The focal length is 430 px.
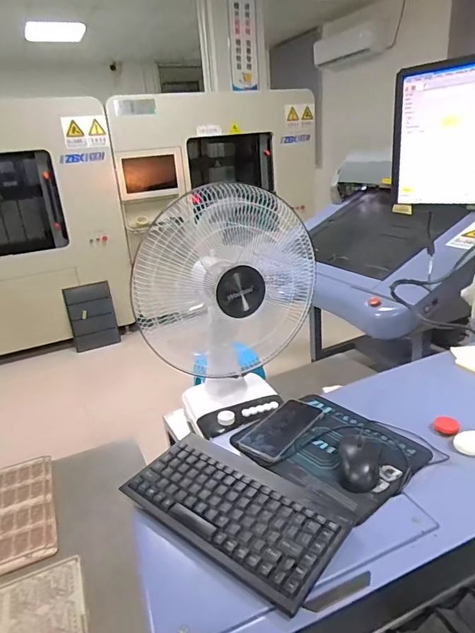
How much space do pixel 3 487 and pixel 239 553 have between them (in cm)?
79.9

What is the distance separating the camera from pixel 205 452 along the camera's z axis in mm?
659

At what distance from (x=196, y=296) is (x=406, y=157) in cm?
60.5

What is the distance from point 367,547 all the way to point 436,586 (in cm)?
7.8

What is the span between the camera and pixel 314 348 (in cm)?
269.0

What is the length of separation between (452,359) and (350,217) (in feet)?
5.939

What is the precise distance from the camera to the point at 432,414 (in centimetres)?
78.5

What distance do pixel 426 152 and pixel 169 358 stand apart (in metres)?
0.812

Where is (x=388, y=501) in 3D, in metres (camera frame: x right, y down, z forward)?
(0.201, 0.246, 0.576)

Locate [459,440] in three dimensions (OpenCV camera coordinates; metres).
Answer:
(0.362, 0.202, 0.705)

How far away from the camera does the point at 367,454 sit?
62.4cm

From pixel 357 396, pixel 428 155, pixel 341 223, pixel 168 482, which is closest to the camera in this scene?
pixel 168 482

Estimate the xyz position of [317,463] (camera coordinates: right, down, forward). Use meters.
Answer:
(0.121, 0.224, 0.658)

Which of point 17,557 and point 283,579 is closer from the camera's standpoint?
point 283,579

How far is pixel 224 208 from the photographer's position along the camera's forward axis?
103.9cm

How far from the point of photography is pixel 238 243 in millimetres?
1104

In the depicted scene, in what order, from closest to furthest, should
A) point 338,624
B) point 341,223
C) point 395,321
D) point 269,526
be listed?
point 338,624 → point 269,526 → point 395,321 → point 341,223

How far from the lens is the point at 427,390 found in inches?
33.12

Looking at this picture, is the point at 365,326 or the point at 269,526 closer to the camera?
the point at 269,526

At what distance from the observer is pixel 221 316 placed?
1.182m

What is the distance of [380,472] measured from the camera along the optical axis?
0.618 m

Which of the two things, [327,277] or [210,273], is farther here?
[327,277]

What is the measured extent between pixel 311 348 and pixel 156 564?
2264mm
